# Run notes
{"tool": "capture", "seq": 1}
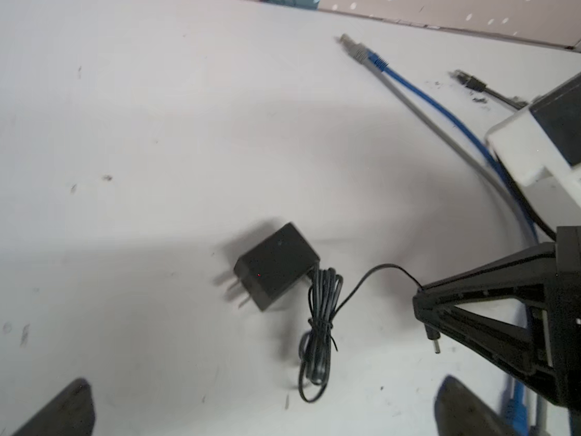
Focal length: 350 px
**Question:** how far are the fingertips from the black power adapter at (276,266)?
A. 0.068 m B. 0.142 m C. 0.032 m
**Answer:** B. 0.142 m

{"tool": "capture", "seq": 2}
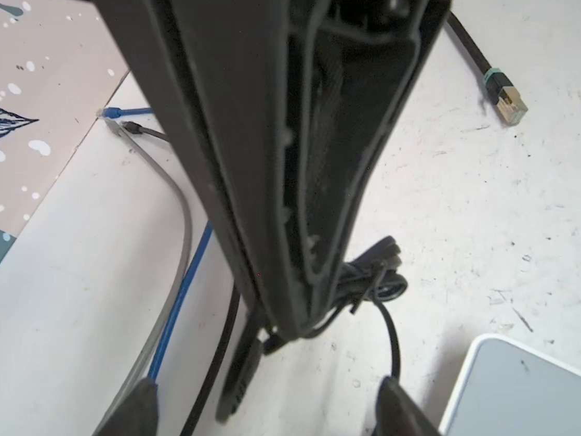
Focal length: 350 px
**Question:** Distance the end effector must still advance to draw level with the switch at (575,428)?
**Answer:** 0.017 m

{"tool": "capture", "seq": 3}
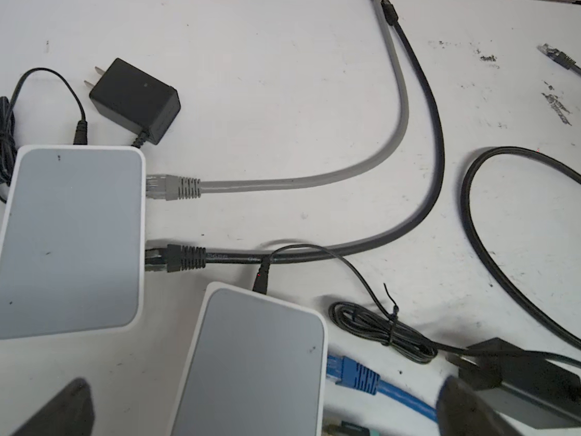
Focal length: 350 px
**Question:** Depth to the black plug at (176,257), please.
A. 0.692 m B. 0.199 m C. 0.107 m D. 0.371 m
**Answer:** B. 0.199 m

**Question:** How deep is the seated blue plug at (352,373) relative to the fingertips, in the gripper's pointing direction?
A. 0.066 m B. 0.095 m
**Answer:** A. 0.066 m

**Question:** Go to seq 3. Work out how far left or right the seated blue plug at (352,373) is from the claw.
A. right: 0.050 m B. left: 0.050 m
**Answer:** A. right: 0.050 m

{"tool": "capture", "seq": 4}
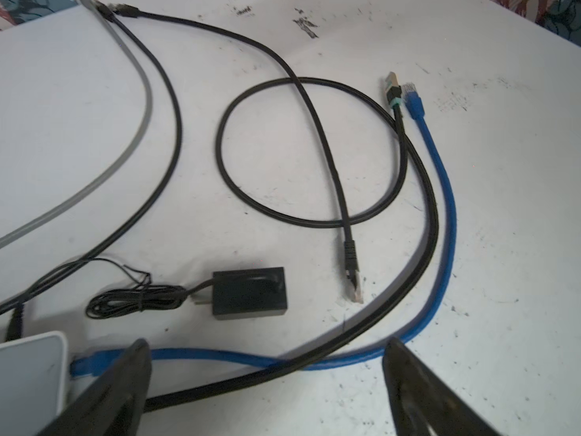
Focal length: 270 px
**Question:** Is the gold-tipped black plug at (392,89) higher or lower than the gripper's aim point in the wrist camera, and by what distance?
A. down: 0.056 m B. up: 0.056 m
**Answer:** B. up: 0.056 m

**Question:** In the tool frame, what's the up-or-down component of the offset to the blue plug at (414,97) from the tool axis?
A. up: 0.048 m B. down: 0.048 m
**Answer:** A. up: 0.048 m

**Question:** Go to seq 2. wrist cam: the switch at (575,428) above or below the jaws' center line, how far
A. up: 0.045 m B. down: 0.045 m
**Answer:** B. down: 0.045 m

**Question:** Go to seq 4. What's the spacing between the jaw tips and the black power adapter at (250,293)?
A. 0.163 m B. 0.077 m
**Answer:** B. 0.077 m

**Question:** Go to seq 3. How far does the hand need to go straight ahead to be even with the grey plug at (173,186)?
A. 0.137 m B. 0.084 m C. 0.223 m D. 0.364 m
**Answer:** A. 0.137 m

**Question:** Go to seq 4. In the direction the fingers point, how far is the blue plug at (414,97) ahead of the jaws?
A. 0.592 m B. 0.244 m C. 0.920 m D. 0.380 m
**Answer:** B. 0.244 m

